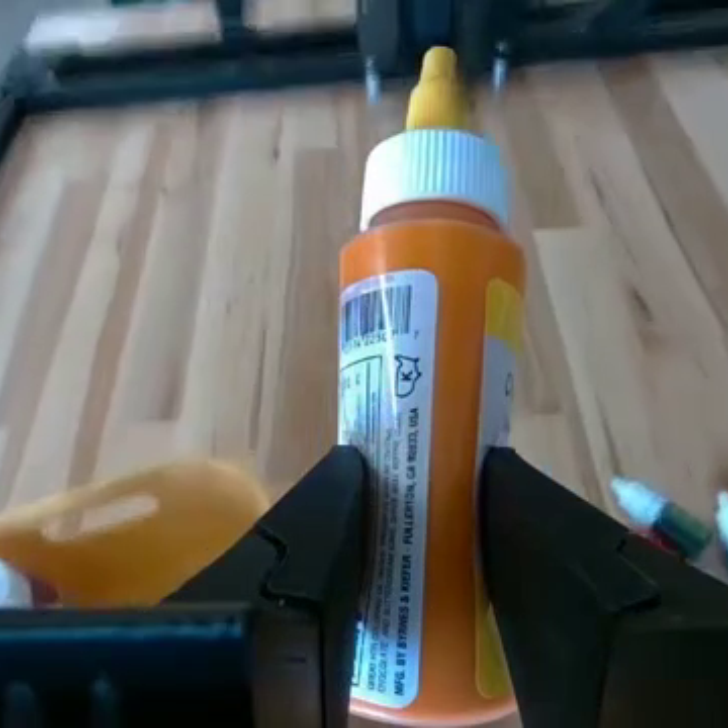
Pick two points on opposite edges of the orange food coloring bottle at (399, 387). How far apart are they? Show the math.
True size ≈ 2.9 cm
Opposite edges: (338, 387), (512, 387)
Size in pixels = 512 − 338 = 174 px
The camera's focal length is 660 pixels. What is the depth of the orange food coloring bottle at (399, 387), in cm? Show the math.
Distance from the camera = focal length × true size / size in pixels = 660 × 2.9 / 174 = 11.0 cm
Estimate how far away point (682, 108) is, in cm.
51.5
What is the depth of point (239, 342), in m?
0.407
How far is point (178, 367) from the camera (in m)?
0.399
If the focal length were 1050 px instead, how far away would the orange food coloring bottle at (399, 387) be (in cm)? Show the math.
Distance from the camera = focal length × true size / size in pixels = 1050 × 2.9 / 174 = 17.5 cm
